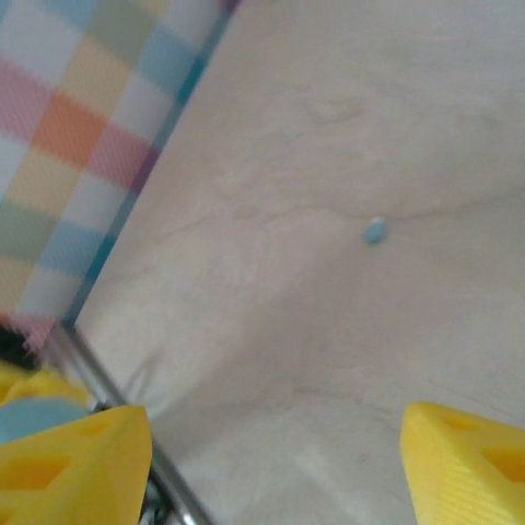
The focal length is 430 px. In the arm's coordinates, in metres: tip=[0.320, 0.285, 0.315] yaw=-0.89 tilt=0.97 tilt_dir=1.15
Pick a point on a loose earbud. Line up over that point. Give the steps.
Loose earbud: pixel (375, 231)
Spot straight below the gripper: (493, 425)
Offset right in the picture ~ -0.071 m
Offset up in the picture ~ 0.179 m
Picture right, in the arm's axes = (cos(yaw), sin(yaw)) = (cos(-0.89), sin(-0.89)) = (0.629, -0.777)
Picture up, in the arm's axes = (-sin(yaw), cos(yaw)) = (0.777, 0.629)
Move = offset right * picture right + offset up * picture up = -0.071 * (0.629, -0.777) + 0.179 * (0.777, 0.629) = (0.094, 0.168) m
Target = tip + move = (0.320, 0.285) + (0.094, 0.168) = (0.414, 0.453) m
Distance to move = sqrt(0.094**2 + 0.168**2) = 0.193 m
Already lined up (within 0.02 m)? 0.193 >= 0.02, so no
